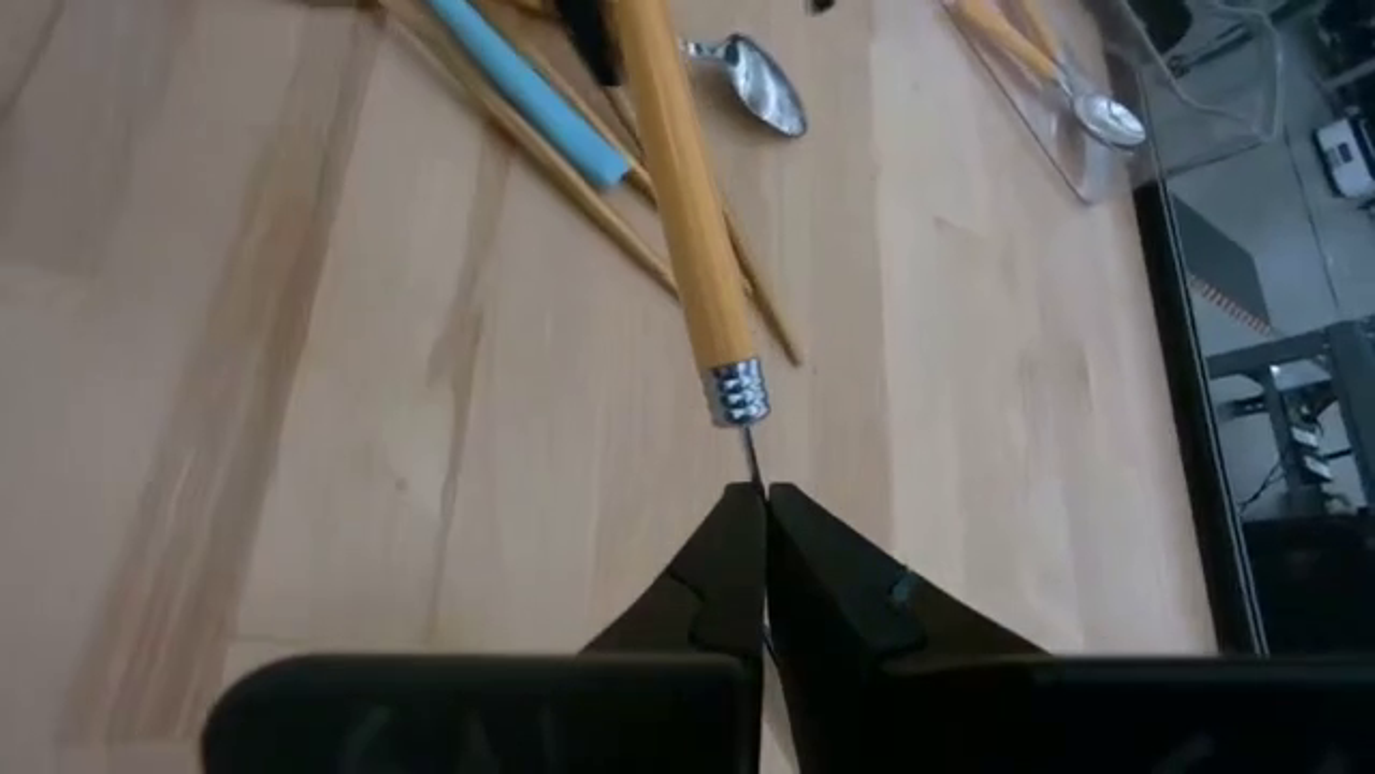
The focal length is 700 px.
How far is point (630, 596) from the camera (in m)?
0.22
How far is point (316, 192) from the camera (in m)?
0.20
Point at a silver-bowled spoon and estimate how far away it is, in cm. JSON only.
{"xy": [761, 84], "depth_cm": 30.9}
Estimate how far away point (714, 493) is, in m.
0.25
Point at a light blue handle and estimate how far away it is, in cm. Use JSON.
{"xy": [538, 99], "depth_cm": 24.2}
